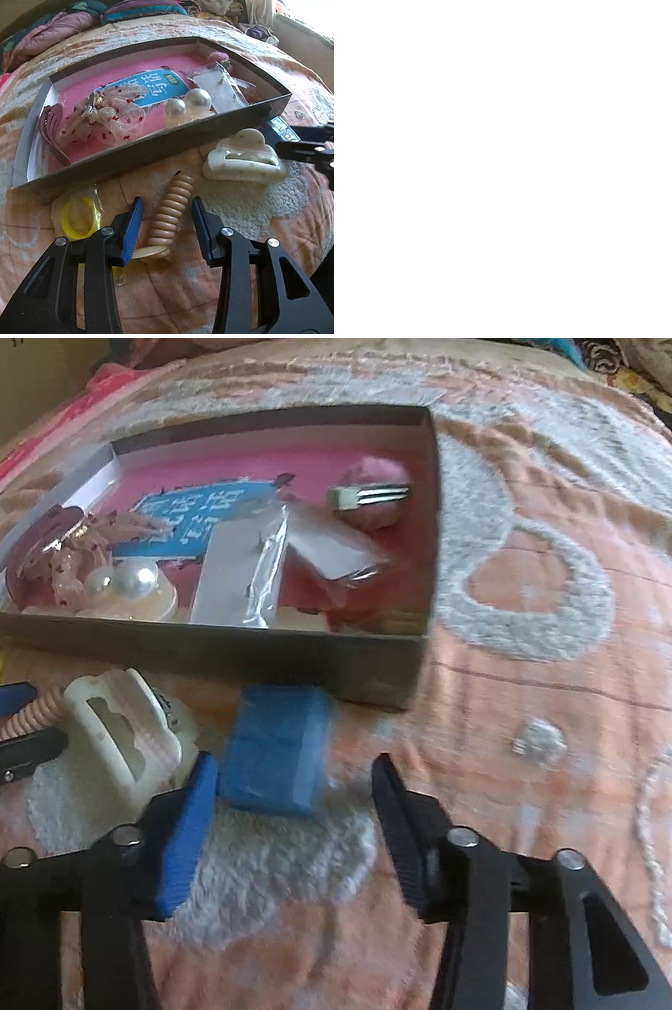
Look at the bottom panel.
- Using depth, how far is point (153, 810) from the small blue box at (279, 750) in m?
= 0.045
- What's the range from the camera to point (477, 581) in m?
= 0.170
- Let me know the depth of point (302, 681). Use m.
= 0.136
- What's the distance to the small blue box at (279, 750) from the camera position in m?
= 0.117
